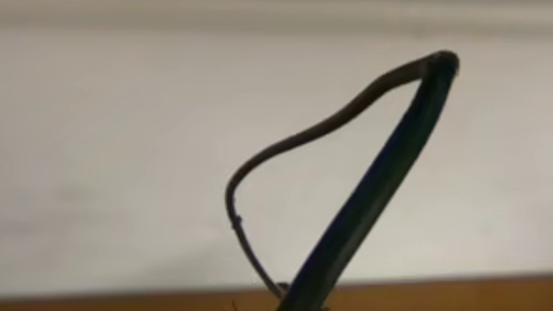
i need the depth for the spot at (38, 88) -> 47.6 centimeters or so.
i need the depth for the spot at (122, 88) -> 48.8 centimeters or so.
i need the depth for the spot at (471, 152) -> 60.1 centimeters or so.
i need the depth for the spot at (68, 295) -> 68.5 centimeters or so.
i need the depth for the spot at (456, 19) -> 49.2 centimeters or so.
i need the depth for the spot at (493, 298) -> 75.8 centimeters or so.
